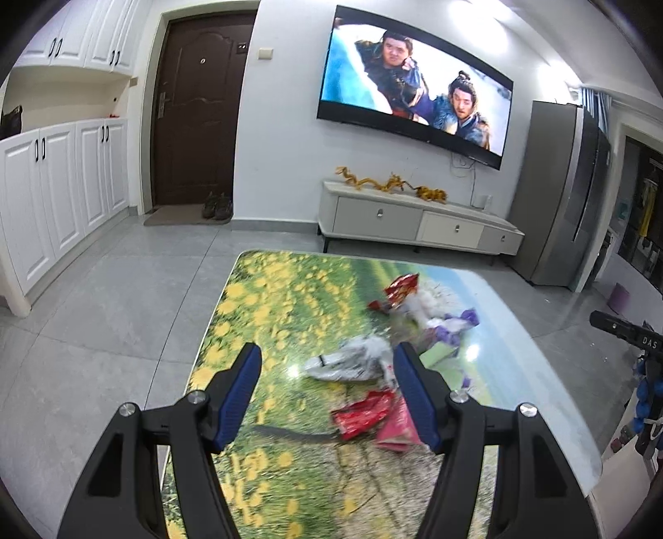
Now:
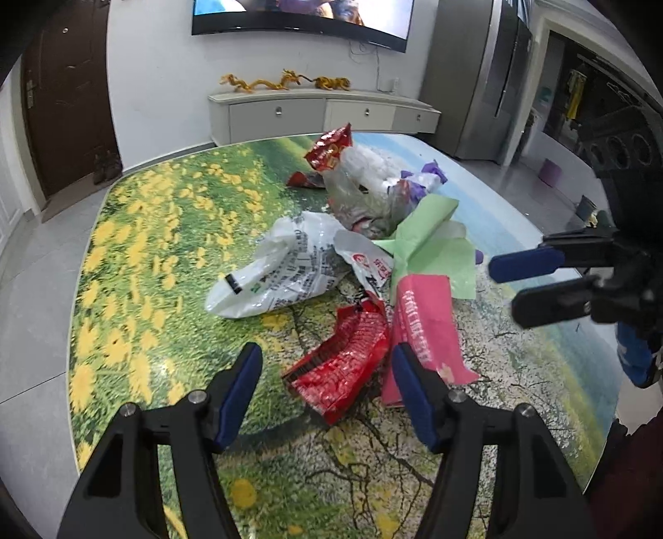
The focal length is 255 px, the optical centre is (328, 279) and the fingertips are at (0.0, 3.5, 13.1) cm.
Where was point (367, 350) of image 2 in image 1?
[376, 412]
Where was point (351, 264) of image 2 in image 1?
[385, 370]
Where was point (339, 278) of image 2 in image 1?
[377, 375]
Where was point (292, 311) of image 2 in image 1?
[347, 384]
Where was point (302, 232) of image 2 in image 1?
[365, 346]
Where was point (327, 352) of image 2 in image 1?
[357, 409]
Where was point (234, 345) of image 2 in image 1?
[311, 390]
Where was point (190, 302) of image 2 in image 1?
[292, 361]
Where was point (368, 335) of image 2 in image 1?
[380, 407]
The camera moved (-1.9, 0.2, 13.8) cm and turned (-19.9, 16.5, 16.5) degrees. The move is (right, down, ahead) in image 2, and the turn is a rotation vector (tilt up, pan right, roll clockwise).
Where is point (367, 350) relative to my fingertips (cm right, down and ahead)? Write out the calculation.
Same point in image 1: (376, 412)
Lens distortion: too large to triangulate
Depth ≈ 12.6 cm
Right of the camera = (x - centre x) × depth / focal length = (367 - 328) × 12.6 / 255 = 1.9 cm
Down from the camera = (y - centre y) × depth / focal length = (350 - 279) × 12.6 / 255 = 3.5 cm
Offset = (right, down, depth) - fingertips = (1.9, 3.5, 12.6) - (0.0, 3.5, 13.1) = (1.9, 0.0, -0.5) cm
Between the fingers? maybe
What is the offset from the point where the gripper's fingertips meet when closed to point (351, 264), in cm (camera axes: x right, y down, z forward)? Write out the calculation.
Same point in image 1: (385, 370)
Lens distortion: too large to triangulate
Depth ≈ 15.2 cm
Right of the camera = (x - centre x) × depth / focal length = (351 - 328) × 15.2 / 255 = 1.4 cm
Down from the camera = (y - centre y) × depth / focal length = (264 - 279) × 15.2 / 255 = -0.9 cm
Offset = (right, down, depth) - fingertips = (1.4, -0.9, 15.2) - (0.0, 3.5, 13.1) = (1.4, -4.4, 2.1) cm
Between the fingers? no
